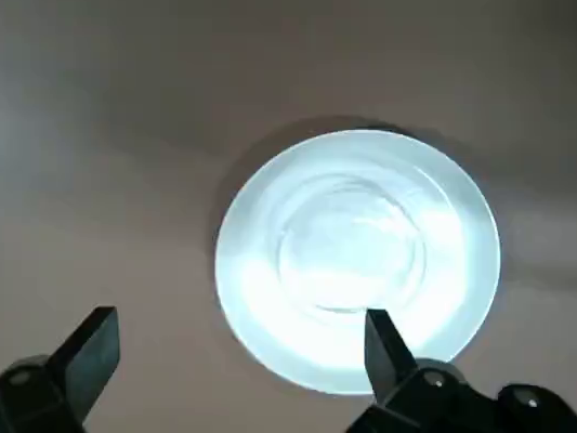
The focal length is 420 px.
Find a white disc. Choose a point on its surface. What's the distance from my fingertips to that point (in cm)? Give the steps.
Where the fingertips would meet: pixel (243, 315), depth: about 15.6 cm
White disc: pixel (358, 221), depth: about 28.1 cm
Forward = object depth - fingertip depth = 28.1 - 15.6 = 12.5 cm
Right of the fingertips: about 7.0 cm
Down from the fingertips: about -2.2 cm
Straight-line distance = sqrt(forward^2 + right^2 + down^2) = sqrt(12.5^2 + 7.0^2 + (-2.2)^2) = 14.5 cm
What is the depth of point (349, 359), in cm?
30.1
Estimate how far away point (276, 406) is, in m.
0.32
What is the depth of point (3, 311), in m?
0.30
